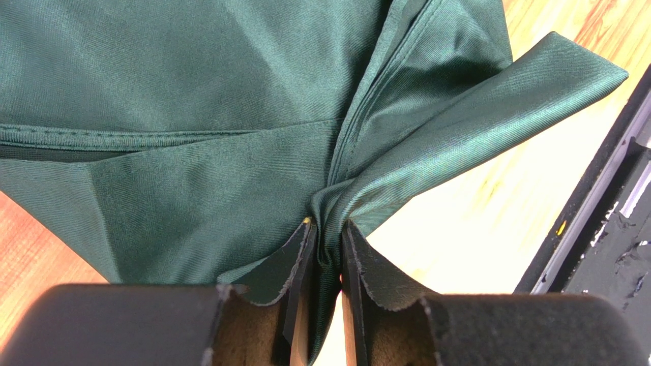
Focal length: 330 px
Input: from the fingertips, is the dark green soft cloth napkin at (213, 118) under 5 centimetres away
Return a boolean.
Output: False
